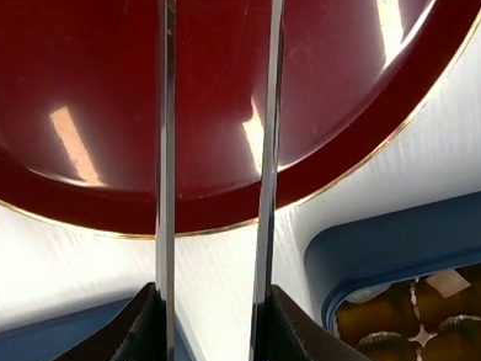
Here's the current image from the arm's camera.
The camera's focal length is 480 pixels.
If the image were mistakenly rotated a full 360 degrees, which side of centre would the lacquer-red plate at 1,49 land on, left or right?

left

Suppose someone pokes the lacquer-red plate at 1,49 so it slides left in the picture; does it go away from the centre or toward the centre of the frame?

away from the centre

